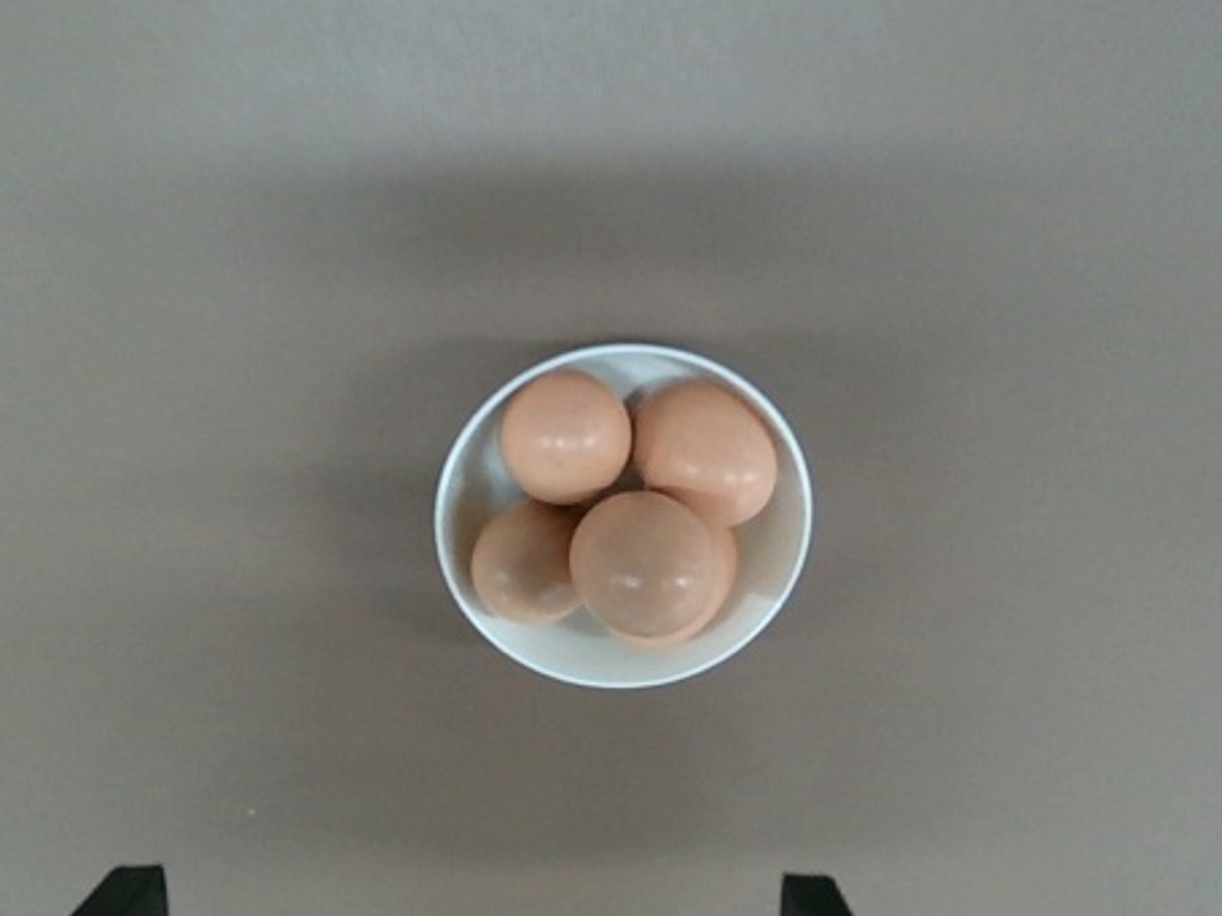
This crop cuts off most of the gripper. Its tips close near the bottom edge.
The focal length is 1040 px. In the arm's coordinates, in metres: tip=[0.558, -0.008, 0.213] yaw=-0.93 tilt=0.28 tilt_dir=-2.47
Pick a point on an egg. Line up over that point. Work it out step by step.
Egg: at (565, 433)
Going straight down, the gripper lands at: (507, 472)
Error right in the picture ≈ 0.019 m
Error up in the picture ≈ 0.020 m
Picture right, in the arm's axes = (cos(yaw), sin(yaw)) = (cos(-0.93), sin(-0.93)) = (0.598, -0.802)
Picture up, in the arm's axes = (-sin(yaw), cos(yaw)) = (0.802, 0.598)
Move = error right × picture right + error up × picture up = 0.019 × (0.598, -0.802) + 0.020 × (0.802, 0.598) = (0.027, -0.003) m
Target = tip + move = (0.558, -0.008) + (0.027, -0.003) = (0.585, -0.011) m
Distance to move = √(0.027² + (-0.003)²) = 0.027 m
Lined up before the move (within 0.02 m)? 0.027 ≥ 0.02, so no
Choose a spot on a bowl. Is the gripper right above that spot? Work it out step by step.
Bowl: at (573, 648)
Going straight down, the gripper lands at: (507, 472)
Error right in the picture ≈ 0.022 m
Error up in the picture ≈ -0.063 m
Picture right, in the arm's axes = (cos(yaw), sin(yaw)) = (cos(-0.93), sin(-0.93)) = (0.598, -0.802)
Picture up, in the arm's axes = (-sin(yaw), cos(yaw)) = (0.802, 0.598)
Move = error right × picture right + error up × picture up = 0.022 × (0.598, -0.802) + (-0.063) × (0.802, 0.598) = (-0.037, -0.055) m
Target = tip + move = (0.558, -0.008) + (-0.037, -0.055) = (0.521, -0.063) m
Distance to move = √((-0.037)² + (-0.055)²) = 0.066 m
Lined up (within 0.02 m)? 0.066 ≥ 0.02, so no
